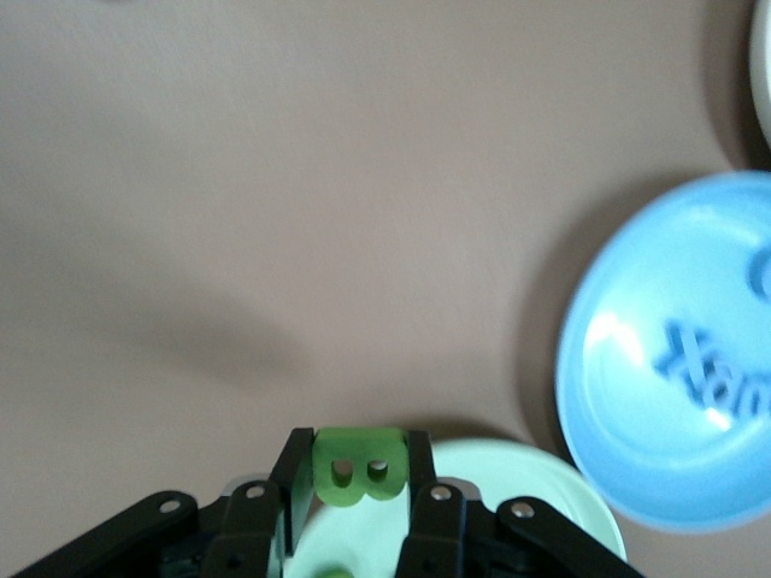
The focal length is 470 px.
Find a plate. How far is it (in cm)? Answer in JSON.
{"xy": [665, 354], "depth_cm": 26.9}
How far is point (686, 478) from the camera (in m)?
0.283
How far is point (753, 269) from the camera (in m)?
0.268
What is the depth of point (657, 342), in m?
0.266
